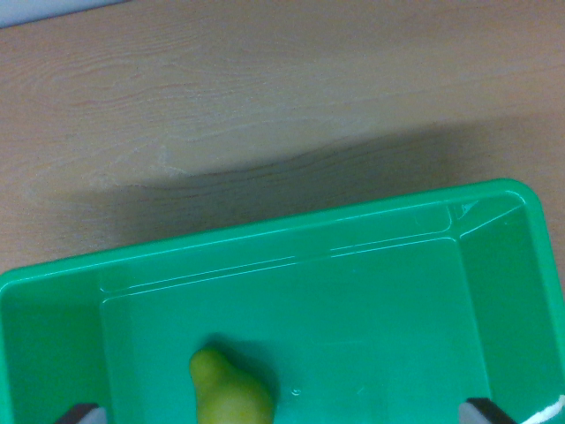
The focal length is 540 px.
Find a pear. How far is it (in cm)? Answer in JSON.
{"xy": [229, 393], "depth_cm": 44.2}
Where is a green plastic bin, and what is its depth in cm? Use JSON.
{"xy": [291, 231], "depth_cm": 38.5}
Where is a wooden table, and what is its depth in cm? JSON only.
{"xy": [221, 97], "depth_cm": 53.3}
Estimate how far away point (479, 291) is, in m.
0.469
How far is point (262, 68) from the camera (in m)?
0.532
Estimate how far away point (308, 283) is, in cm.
50.5
